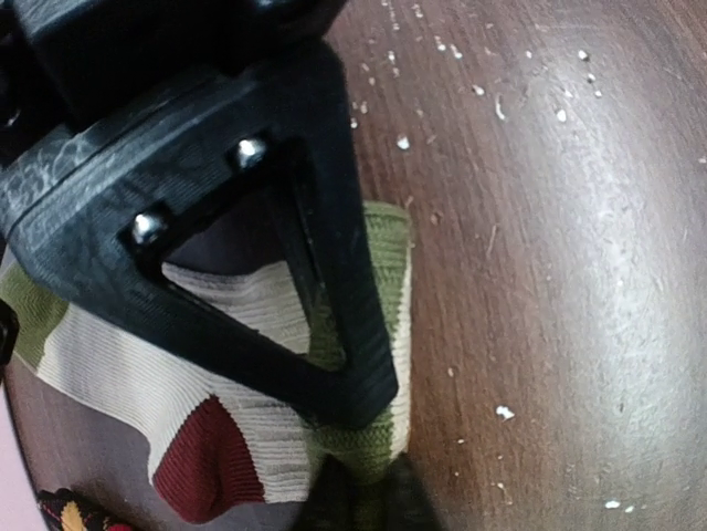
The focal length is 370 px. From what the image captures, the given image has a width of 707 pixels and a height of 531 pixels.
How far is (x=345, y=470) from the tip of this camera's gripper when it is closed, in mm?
13

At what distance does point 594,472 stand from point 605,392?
2.5 centimetres

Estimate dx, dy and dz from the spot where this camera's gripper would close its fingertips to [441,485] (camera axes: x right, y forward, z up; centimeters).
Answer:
(2.2, 0.5, -1.0)

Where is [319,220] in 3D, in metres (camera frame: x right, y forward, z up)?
(-0.008, 0.067, 0.010)

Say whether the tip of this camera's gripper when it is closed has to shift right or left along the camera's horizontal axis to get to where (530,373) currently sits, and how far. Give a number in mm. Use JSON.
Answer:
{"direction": "right", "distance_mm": 45}

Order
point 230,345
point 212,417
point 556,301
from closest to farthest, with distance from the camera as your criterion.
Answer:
1. point 230,345
2. point 556,301
3. point 212,417

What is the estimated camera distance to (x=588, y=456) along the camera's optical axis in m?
0.086

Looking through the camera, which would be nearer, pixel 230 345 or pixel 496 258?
pixel 230 345

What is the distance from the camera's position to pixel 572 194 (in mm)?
90

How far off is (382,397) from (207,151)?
2.60 inches

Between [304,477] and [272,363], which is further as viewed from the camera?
[304,477]

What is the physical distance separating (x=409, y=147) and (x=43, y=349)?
20.5 cm

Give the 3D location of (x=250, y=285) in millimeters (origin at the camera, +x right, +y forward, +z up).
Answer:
(-37, 117, -3)

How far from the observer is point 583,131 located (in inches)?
3.50

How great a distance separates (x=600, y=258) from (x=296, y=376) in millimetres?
83

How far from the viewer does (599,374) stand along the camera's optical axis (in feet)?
0.283

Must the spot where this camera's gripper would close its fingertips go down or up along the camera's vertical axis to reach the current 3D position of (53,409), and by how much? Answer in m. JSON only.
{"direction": "down", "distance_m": 0.028}

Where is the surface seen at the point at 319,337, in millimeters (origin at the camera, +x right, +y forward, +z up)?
(-10, 83, -14)

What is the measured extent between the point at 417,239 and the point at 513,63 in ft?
0.207

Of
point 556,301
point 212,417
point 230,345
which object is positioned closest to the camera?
point 230,345

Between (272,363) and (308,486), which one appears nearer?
(272,363)

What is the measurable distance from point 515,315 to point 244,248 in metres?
0.086

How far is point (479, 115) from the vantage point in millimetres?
98

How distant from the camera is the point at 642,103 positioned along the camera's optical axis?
8.3 cm

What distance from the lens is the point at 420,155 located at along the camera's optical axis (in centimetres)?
10.3

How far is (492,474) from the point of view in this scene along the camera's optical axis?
0.309ft

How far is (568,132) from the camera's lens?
0.296ft
